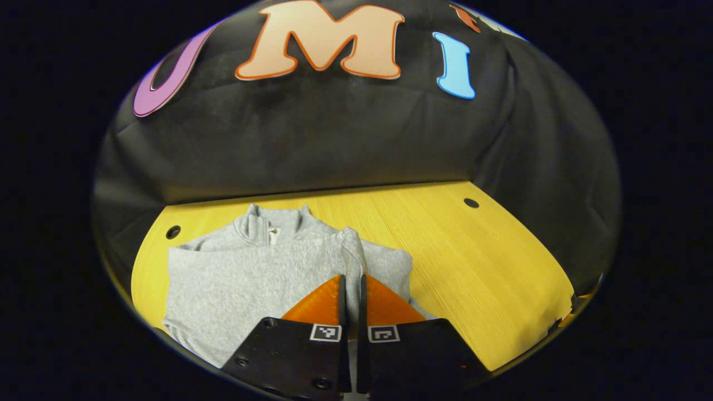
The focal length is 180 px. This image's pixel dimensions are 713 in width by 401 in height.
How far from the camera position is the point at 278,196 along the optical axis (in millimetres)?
406

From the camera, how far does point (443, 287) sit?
229 millimetres

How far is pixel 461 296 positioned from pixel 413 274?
0.312 feet

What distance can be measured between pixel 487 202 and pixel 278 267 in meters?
0.57

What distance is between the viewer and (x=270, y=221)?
32.0cm

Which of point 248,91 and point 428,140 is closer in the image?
point 248,91

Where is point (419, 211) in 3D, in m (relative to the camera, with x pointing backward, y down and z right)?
(-0.399, 0.024, 0.148)

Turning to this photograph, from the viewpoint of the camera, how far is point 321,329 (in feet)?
0.20

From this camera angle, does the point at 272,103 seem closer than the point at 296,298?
No

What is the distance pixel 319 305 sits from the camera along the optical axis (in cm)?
9.0

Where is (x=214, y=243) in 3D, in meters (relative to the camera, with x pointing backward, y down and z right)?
(-0.245, 0.086, -0.264)

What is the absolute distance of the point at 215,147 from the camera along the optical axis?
27.8 cm

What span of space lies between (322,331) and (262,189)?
0.40 m

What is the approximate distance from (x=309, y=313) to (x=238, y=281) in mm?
185

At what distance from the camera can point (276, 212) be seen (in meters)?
0.34

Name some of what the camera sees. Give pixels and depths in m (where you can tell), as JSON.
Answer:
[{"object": "sleeve", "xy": [350, 251]}, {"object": "yellow wooden table", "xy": [463, 267], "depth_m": 0.260}, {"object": "grey zip-neck sweatshirt", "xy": [244, 273], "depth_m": 0.202}, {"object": "black cloth wall", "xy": [335, 138], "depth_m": 0.371}]

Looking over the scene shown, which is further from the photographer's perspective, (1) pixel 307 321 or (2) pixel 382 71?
(2) pixel 382 71

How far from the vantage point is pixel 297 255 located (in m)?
0.24
